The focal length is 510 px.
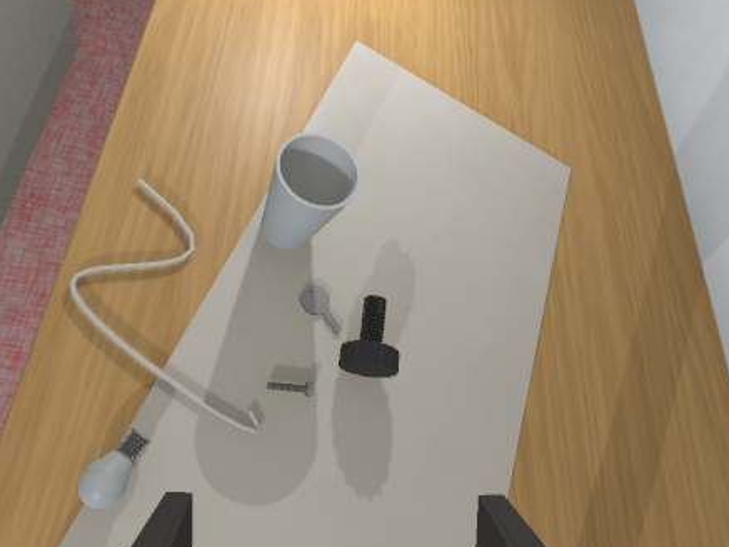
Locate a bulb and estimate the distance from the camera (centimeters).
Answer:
(110, 474), 31.5 centimeters

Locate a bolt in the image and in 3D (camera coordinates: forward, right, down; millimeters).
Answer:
(292, 387), at (401, -58, 89)

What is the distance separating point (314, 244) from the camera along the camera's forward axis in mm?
463

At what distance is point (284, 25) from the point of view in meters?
0.55

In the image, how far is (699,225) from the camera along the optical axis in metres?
0.69

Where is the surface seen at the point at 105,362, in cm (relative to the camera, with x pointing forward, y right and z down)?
(36.2, -19.1, 6.6)

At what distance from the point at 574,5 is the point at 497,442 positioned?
67.4 cm

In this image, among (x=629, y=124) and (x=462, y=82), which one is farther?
(x=629, y=124)

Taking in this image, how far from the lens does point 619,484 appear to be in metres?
0.50

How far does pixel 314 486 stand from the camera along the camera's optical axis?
1.278ft

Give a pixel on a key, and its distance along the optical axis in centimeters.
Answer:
(317, 304), 43.9 centimeters

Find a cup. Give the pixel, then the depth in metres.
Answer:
(312, 180), 0.430 metres

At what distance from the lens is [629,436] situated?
52.7cm

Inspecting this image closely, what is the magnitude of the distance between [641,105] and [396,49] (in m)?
0.39

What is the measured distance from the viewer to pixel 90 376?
1.166ft

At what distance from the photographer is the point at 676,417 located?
0.56 metres

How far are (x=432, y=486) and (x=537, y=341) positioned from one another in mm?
185

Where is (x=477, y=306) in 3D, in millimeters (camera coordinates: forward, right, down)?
(509, 108, 31)

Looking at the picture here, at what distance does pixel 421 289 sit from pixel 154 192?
0.844 feet
